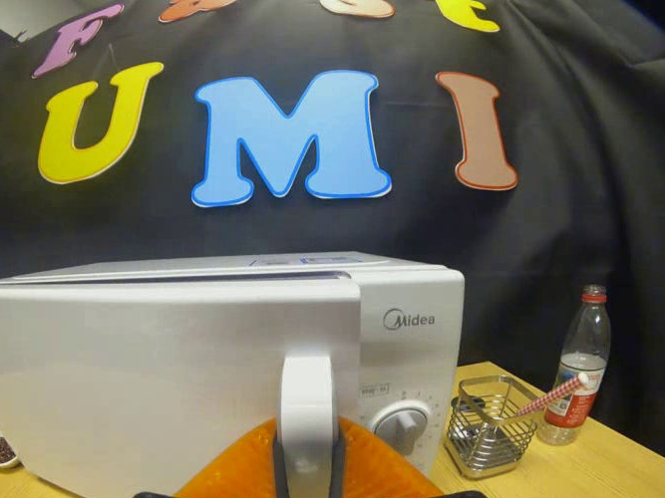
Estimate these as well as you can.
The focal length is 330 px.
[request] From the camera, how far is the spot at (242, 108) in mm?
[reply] Roughly 519 mm.
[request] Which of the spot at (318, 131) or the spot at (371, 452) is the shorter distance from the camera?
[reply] Closer: the spot at (371, 452)
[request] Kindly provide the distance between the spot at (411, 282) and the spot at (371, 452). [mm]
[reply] About 103 mm apart.
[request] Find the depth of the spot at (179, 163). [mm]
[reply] 503 mm from the camera.
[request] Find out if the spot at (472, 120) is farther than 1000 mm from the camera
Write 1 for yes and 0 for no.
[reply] 0
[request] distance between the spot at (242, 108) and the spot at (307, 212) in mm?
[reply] Looks like 254 mm.
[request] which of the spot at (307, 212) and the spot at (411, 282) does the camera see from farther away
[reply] The spot at (307, 212) is more distant.
